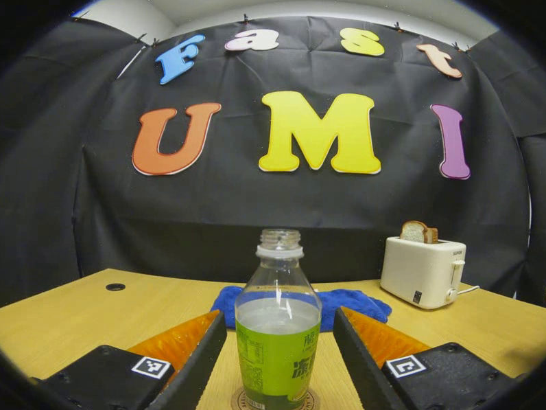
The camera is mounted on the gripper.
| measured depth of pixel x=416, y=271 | 14.4 inches |
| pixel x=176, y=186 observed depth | 21.1 inches |
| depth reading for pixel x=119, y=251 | 21.1 inches |
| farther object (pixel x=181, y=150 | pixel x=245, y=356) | pixel x=181, y=150 |
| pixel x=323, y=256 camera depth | 20.8 inches |
